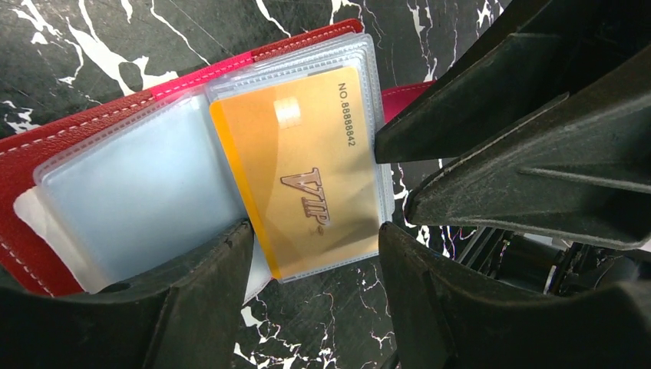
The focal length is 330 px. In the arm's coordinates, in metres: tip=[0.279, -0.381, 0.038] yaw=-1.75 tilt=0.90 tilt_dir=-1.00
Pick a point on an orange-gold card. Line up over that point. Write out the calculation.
Orange-gold card: at (290, 126)
Where the gripper would land: (314, 227)
Error right in the image ~ -0.017 m
Error up in the image ~ 0.047 m
Image right, in the arm's axes = (cos(yaw), sin(yaw)) = (cos(-1.75), sin(-1.75)) = (-0.178, -0.984)
Image up, in the arm's axes = (-sin(yaw), cos(yaw)) = (0.984, -0.178)
Move = error right * image right + error up * image up = -0.017 * (-0.178, -0.984) + 0.047 * (0.984, -0.178) = (0.049, 0.008) m
Goal = tip + move = (0.279, -0.381) + (0.049, 0.008) = (0.328, -0.373) m
Length of the move = sqrt(0.049**2 + 0.008**2) = 0.050 m
Already lined up (within 0.02 m)? 0.050 >= 0.02, so no
